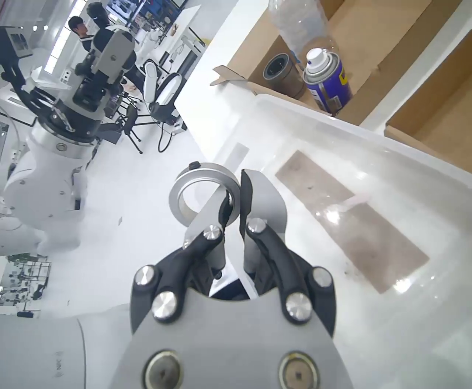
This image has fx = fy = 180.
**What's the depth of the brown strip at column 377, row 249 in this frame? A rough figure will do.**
~19 cm

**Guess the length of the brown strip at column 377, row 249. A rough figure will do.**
~21 cm

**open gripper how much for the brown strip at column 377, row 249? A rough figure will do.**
~6 cm

